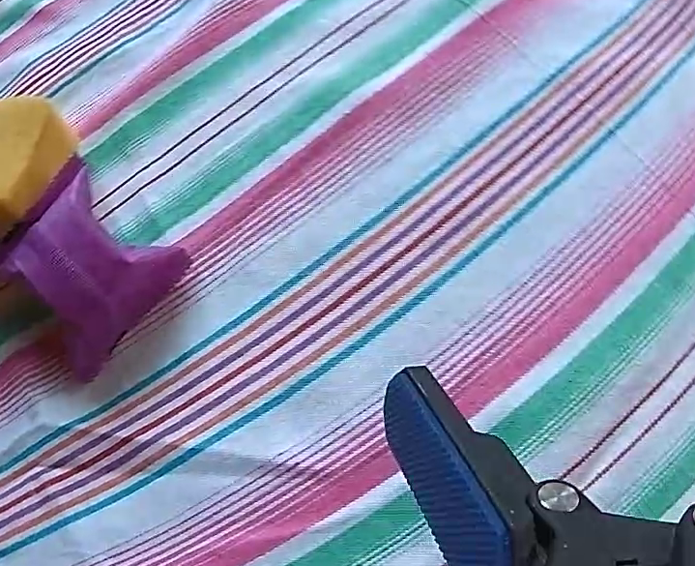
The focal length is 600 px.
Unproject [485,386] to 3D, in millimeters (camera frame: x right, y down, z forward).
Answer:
(42, 31, 174)

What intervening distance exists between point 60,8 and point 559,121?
0.26 metres

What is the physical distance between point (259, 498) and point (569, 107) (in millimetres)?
167

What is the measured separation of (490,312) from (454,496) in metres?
0.10

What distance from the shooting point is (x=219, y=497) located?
173 mm

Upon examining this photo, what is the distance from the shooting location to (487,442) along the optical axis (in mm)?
94

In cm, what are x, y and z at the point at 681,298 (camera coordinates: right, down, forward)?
(11.0, 0.8, 17.1)

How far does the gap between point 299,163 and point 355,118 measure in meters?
0.03

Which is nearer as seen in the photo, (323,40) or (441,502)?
(441,502)

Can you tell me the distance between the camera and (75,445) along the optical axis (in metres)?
0.18

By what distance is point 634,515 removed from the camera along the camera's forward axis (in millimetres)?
151

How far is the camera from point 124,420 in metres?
0.19

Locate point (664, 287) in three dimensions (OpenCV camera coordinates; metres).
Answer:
(0.104, 0.005, 0.173)

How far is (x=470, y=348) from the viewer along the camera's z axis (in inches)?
7.04

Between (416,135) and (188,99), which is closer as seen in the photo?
(416,135)

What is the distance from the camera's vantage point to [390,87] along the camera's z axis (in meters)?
0.21

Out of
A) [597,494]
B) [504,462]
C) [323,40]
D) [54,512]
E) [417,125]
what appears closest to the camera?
[504,462]

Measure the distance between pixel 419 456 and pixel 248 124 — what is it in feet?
0.52

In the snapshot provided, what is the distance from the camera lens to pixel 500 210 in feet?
0.63

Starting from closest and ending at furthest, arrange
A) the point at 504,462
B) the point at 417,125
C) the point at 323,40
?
the point at 504,462
the point at 417,125
the point at 323,40

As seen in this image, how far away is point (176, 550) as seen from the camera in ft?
0.55

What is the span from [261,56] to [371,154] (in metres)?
0.07
